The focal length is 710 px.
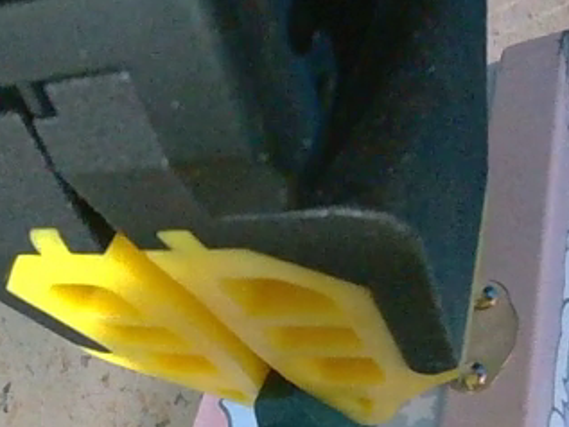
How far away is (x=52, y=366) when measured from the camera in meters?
0.16

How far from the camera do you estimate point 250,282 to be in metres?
0.07

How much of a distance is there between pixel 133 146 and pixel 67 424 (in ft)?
0.41

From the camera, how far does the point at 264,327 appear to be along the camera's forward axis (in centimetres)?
7.7

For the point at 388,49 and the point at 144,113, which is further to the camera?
the point at 388,49

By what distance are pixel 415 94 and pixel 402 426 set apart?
77 millimetres

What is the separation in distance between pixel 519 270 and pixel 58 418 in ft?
0.34

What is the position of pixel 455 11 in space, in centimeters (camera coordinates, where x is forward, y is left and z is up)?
(7.7, -1.7, 2.0)

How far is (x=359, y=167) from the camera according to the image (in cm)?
5.6

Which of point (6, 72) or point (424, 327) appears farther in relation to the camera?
point (424, 327)

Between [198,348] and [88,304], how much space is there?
0.02 meters

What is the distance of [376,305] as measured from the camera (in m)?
0.07

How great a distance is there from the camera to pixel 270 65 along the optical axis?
4.3 cm

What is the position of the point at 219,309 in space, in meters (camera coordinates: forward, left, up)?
(0.074, 0.007, -0.010)

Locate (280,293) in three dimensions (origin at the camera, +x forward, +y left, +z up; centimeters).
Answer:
(6.9, 0.0, -0.8)

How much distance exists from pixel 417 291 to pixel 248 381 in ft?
0.14

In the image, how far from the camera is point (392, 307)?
2.59 inches

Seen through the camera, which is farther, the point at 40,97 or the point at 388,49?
the point at 388,49

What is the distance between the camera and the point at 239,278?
6.6 cm

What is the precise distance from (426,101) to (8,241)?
0.137 ft

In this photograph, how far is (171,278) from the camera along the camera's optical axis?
0.07 metres
